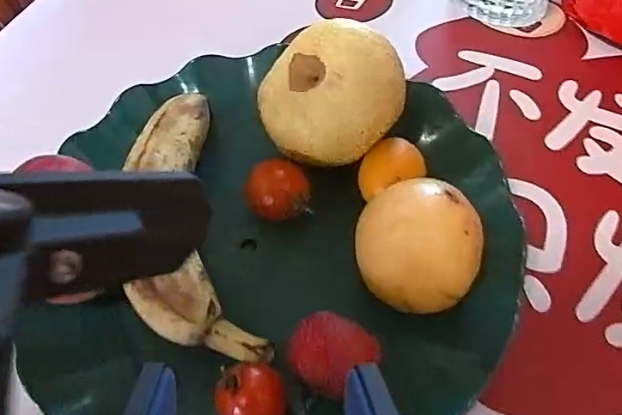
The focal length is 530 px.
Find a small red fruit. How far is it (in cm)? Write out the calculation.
Location: (326, 345)
Edges: (301, 380), (357, 324)
Apparent span = sqrt((357 - 301)^2 + (380 - 324)^2) = 79 px
Physical span: about 2.9 cm
Distance from the camera = focal length * physical span / apparent span = 530 * 2.9 / 79 = 19.5 cm
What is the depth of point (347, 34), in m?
0.222
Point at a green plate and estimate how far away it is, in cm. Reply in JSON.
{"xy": [273, 275], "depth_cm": 23.8}
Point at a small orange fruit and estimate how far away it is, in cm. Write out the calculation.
Location: (393, 163)
Edges: (357, 178), (419, 150)
Apparent span = sqrt((419 - 357)^2 + (178 - 150)^2) = 68 px
Physical span: about 3.2 cm
Distance from the camera = focal length * physical span / apparent span = 530 * 3.2 / 68 = 24.9 cm
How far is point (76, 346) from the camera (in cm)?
22.7
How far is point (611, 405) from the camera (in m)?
0.184
